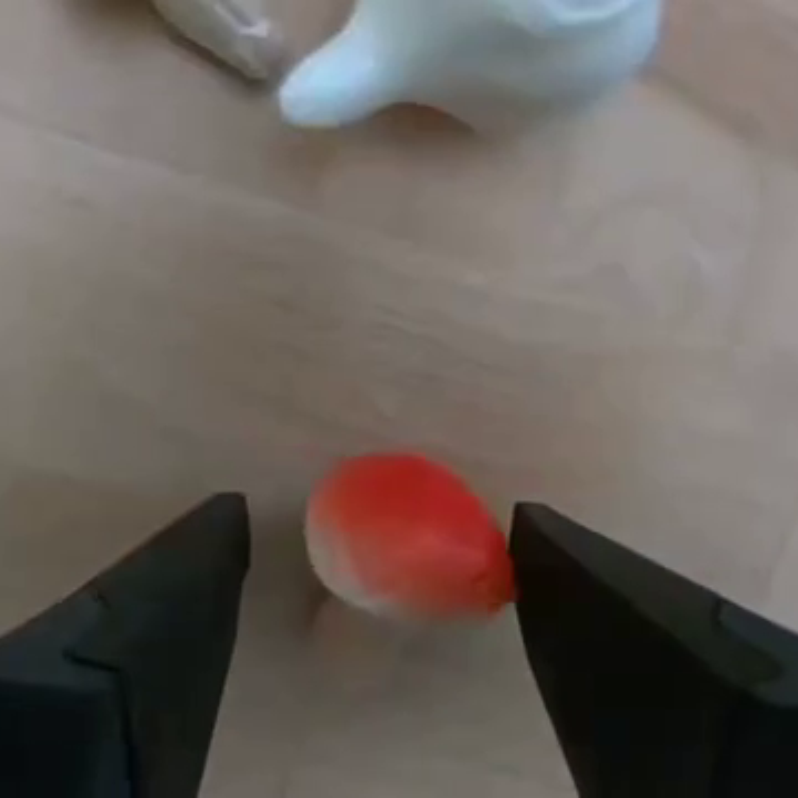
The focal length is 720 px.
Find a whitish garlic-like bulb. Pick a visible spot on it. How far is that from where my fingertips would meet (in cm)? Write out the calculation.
Where the fingertips would meet: pixel (383, 525), depth ~ 10.9 cm
Whitish garlic-like bulb: pixel (475, 54), depth ~ 7.7 cm
Forward = object depth - fingertip depth = 7.7 - 10.9 = -3.2 cm
Right of the fingertips ~ 0.7 cm
Down from the fingertips ~ -5.6 cm
Straight-line distance = sqrt(forward**2 + right**2 + down**2) = sqrt((-3.2)**2 + 0.7**2 + (-5.6)**2) = 6.5 cm
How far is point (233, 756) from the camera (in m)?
0.11
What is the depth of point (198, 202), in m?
0.10
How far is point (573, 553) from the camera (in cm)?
8.6
